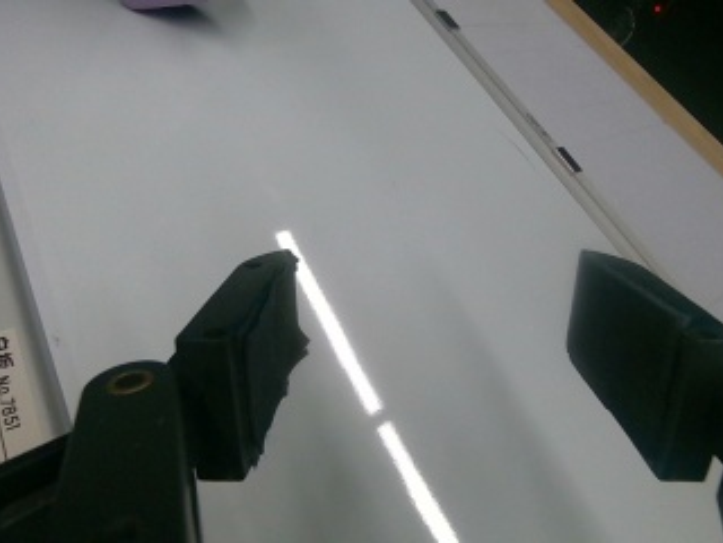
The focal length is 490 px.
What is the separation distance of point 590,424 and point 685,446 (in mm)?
121

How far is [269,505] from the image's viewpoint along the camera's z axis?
0.13 m

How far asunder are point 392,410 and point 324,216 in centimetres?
8.0

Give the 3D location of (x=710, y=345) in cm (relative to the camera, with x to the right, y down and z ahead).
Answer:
(4.8, 1.0, 6.3)

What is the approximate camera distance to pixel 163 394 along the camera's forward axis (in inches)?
2.55

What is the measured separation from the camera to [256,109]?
0.718ft

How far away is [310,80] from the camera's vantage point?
0.792 ft

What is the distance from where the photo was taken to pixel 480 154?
24.9cm

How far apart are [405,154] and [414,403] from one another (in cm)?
12.1

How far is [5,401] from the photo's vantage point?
0.12 meters

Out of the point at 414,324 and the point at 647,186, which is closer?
the point at 414,324

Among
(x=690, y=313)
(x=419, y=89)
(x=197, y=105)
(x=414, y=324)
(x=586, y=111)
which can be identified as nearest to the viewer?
(x=690, y=313)

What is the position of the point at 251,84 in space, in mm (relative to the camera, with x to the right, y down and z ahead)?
(-49, -85, 227)

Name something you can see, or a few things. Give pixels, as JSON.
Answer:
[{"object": "eraser", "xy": [163, 5]}]

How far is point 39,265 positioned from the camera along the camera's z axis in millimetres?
150

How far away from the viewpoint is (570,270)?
0.22m

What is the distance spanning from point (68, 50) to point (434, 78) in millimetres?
175

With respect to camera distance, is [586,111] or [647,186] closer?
[647,186]
